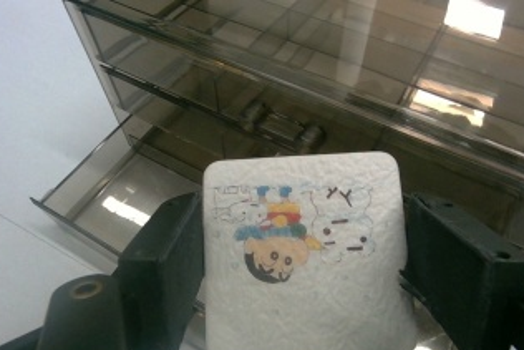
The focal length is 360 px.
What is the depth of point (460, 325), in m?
0.070
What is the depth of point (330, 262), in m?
0.084
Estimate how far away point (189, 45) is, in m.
0.143
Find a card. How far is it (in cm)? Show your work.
Position in the image: (309, 302)
Opposite edges: (205, 263), (404, 253)
Size in the image = √((404 − 205)² + (263 − 253)²) = 199 px
Actual size ≈ 4.8 cm
Distance from the camera = focal length × actual size / size in the image = 360 × 4.8 / 199 = 8.7 cm
